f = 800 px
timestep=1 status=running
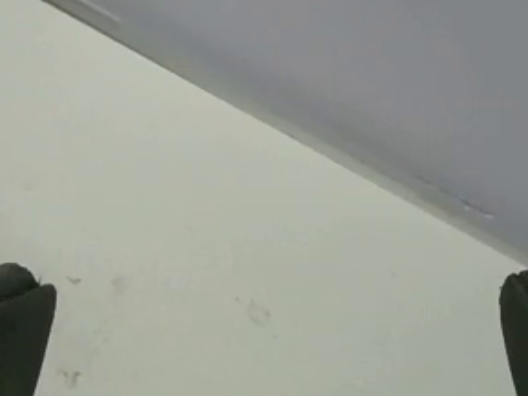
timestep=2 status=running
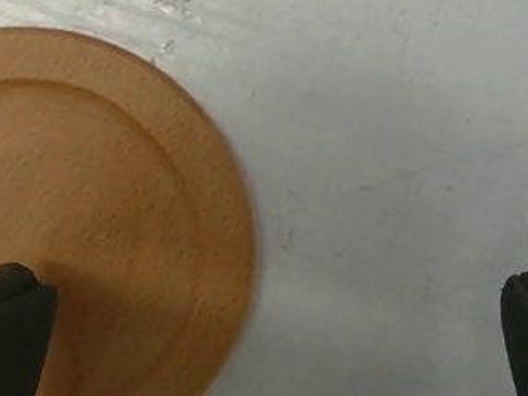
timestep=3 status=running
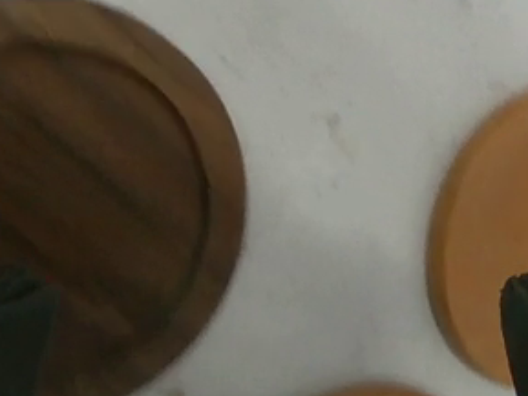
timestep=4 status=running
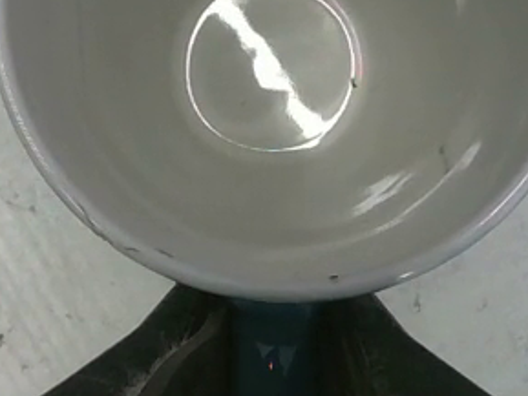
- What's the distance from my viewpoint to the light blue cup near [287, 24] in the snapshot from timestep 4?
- About 15.4 centimeters.
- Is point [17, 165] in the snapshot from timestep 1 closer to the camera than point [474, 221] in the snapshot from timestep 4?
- No.
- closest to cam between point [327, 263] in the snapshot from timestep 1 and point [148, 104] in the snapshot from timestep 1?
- Point [327, 263] in the snapshot from timestep 1.
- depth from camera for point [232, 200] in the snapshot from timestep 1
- About 77.1 centimeters.
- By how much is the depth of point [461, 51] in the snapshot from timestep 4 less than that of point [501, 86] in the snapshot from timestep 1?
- 55.4 centimeters.
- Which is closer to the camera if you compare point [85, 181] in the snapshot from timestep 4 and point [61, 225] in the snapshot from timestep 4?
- Point [85, 181] in the snapshot from timestep 4.
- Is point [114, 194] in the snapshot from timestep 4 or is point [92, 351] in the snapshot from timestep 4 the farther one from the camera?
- Point [92, 351] in the snapshot from timestep 4.
